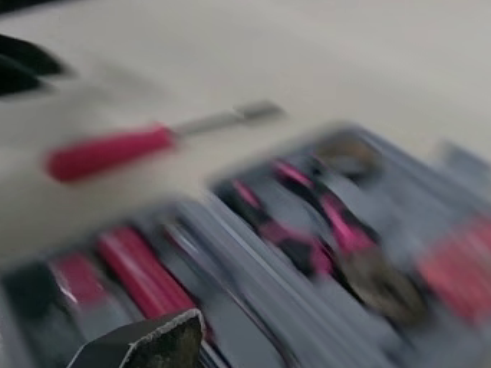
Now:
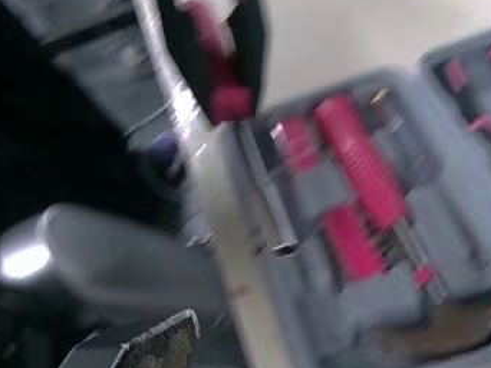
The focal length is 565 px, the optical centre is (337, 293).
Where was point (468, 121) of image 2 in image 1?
[261, 236]
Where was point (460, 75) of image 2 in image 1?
[247, 198]
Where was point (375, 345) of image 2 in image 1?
out of view
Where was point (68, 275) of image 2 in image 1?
out of view
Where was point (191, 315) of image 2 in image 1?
on the gripper
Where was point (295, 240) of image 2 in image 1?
out of view
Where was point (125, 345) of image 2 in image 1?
on the gripper
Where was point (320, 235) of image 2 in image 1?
out of view
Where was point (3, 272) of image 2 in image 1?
out of view
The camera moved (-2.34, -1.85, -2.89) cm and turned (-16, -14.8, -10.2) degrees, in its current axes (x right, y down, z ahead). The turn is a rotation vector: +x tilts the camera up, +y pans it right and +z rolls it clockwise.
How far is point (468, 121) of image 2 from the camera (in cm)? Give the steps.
Match in image 1: (261, 236)
Lens distortion: small
Corrected for the turn = (261, 236) rotated by (16, 14.8, 10.2) degrees = (435, 67)
Disparity in y = 67 - 121 = -54 px
Pixels from centre = 67 - 293 = -226 px
Depth = (focal length * move down - pixels from centre * move ahead) / disparity = (565 * (-1.85) - (-226) * (-2.89)) / (-54) = (-1045.25 - 653.14) / (-54) = -1698.39 / (-54) = 31.5 cm
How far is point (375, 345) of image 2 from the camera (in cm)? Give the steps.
Match in image 1: out of view, so can't triangulate
Depth by eye ≈ 25.6 cm
